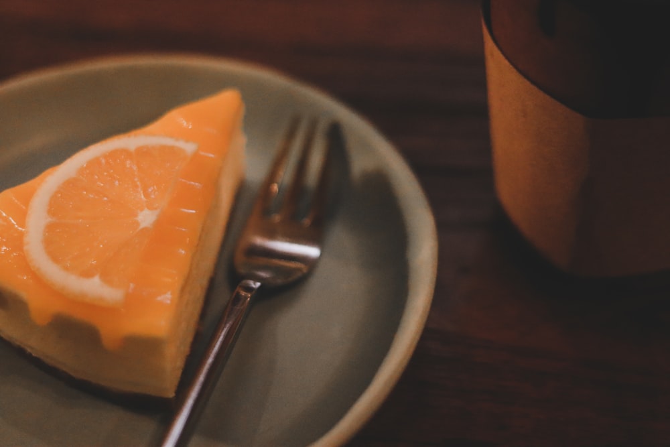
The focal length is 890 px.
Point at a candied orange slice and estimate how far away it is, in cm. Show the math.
Position in the image: (102, 214)
Endpoints: (49, 285), (161, 136)
Apparent span = √((161 − 49)² + (285 − 136)²) = 186 px
Real span ≈ 5.1 cm
Depth = focal length × real span ÷ apparent span = 890 × 5.1 ÷ 186 = 24.4 cm
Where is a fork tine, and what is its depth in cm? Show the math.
Position in the image: (324, 178)
Endpoints: (313, 224), (336, 122)
Apparent span = √((336 − 313)² + (224 − 122)²) = 105 px
Real span ≈ 3.4 cm
Depth = focal length × real span ÷ apparent span = 890 × 3.4 ÷ 105 = 28.8 cm
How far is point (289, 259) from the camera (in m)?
0.27
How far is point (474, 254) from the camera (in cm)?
27.9
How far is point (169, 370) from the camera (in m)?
0.23
